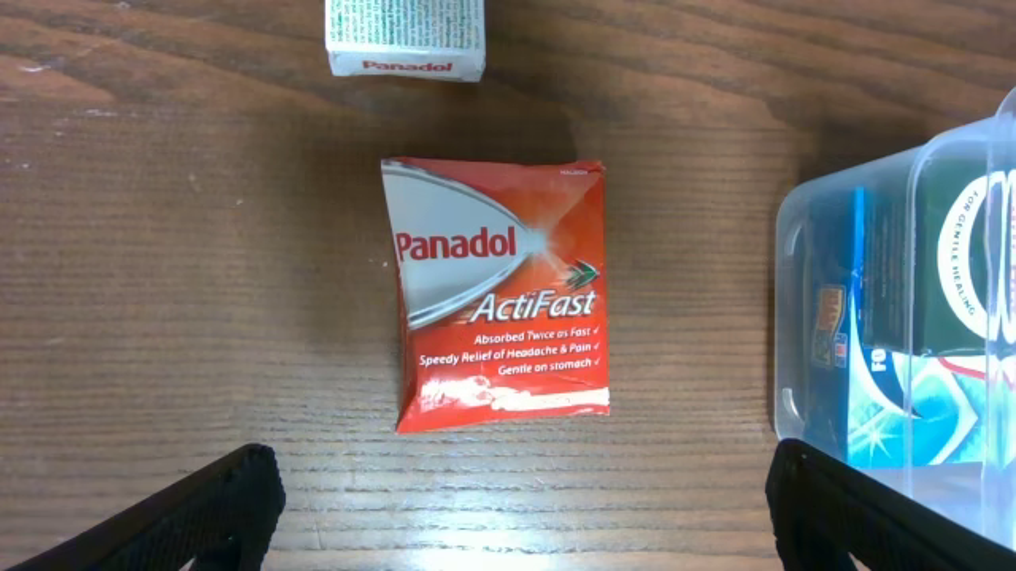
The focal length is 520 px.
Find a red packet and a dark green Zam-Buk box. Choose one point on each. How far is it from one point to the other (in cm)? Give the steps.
Red packet: pixel (496, 222), depth: about 15.4 cm
Dark green Zam-Buk box: pixel (950, 262), depth: about 15.5 cm
Difference across the image: about 13.9 cm
Depth difference = 15.5 - 15.4 = 0.1 cm
Distance = sqrt(difference across the image^2 + depth difference^2) = sqrt(13.9^2 + 0.1^2) = 13.9 cm
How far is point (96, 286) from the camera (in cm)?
16.9
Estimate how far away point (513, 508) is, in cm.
19.3
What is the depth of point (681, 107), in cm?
20.0
